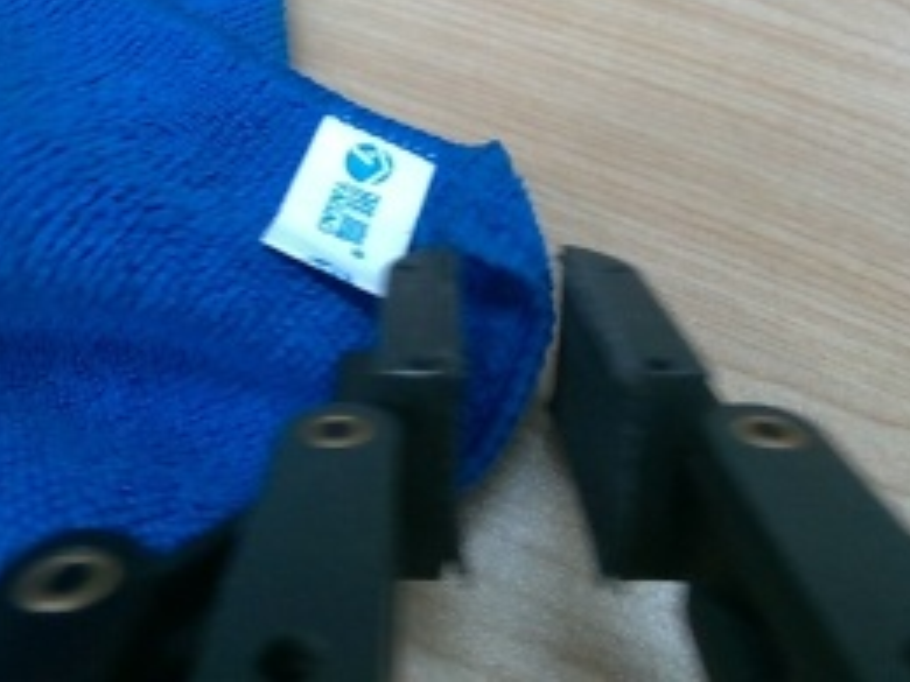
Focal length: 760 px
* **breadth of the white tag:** 2 centimeters.
